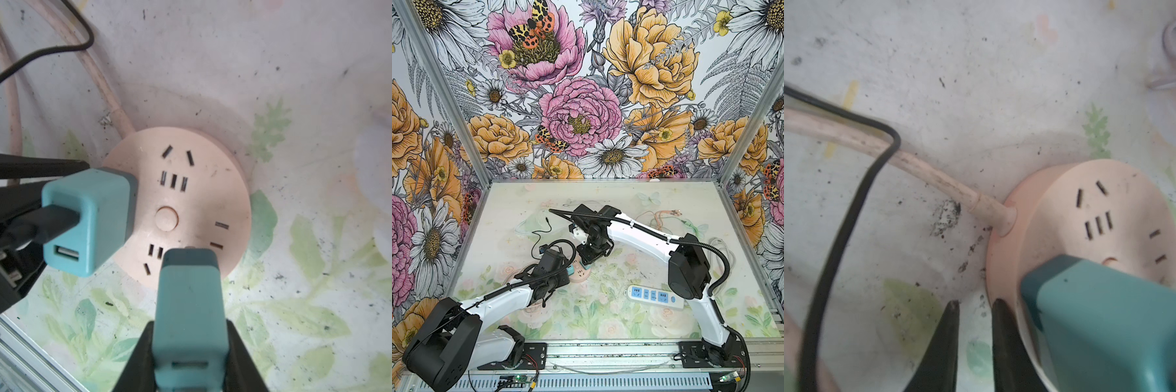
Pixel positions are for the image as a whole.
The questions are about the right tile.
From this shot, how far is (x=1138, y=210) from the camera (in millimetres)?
107

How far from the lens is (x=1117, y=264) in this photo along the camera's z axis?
101mm

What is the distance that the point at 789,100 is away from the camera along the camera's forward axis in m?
0.08

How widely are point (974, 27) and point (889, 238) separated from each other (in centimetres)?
10.6

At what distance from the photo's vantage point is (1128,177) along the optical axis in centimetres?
10.6

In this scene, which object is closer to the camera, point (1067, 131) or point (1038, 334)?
point (1038, 334)

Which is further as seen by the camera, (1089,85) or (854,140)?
(1089,85)

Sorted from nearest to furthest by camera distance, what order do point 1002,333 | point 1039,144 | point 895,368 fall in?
point 1002,333 < point 895,368 < point 1039,144

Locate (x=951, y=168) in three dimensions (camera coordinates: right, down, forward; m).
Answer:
(-0.014, -0.012, 0.106)

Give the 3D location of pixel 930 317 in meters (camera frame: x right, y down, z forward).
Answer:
(-0.023, 0.052, 0.102)

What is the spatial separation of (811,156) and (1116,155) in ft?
0.54

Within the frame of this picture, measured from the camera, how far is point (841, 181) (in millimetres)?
90

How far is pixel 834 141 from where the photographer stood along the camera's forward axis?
3.48 inches

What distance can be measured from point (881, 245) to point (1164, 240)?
5.39 inches

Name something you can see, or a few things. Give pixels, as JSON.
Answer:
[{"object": "black cable", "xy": [852, 217]}, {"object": "thick pink cord", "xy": [840, 132]}]

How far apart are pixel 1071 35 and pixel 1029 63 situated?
3.8 cm

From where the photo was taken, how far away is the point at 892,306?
96 mm

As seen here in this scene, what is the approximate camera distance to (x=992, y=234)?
109mm
